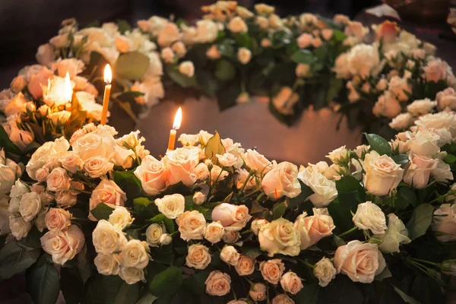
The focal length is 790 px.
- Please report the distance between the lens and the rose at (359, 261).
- Its depth is about 90.0 cm.
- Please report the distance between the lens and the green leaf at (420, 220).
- Its depth is about 95.8 cm.
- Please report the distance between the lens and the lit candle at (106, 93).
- Its depth is about 107.2 cm.
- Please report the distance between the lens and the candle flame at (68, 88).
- Its depth is about 111.8 cm.
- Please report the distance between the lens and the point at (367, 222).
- Its depth is about 91.2 cm.
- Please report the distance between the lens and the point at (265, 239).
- Its depth is about 90.0 cm.
